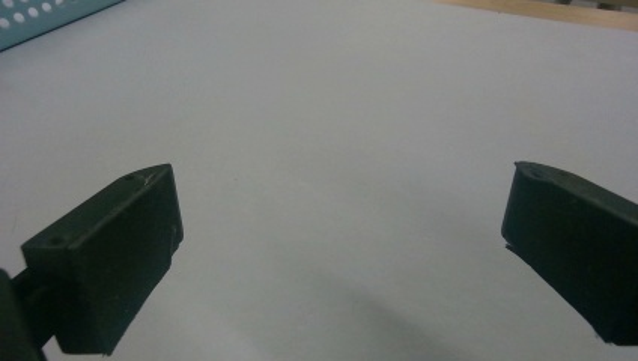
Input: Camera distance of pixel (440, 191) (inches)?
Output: Somewhere near 7.1 inches.
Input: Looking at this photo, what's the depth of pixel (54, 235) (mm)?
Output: The camera is 57 millimeters from pixel (54, 235).
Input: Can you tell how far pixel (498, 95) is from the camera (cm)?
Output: Pixel (498, 95) sits about 23.4 centimeters away.
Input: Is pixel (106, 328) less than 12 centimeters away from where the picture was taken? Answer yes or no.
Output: Yes.
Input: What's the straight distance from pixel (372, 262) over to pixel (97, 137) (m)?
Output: Approximately 0.215 meters.
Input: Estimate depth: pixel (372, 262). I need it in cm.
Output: I'd estimate 15.5 centimeters.
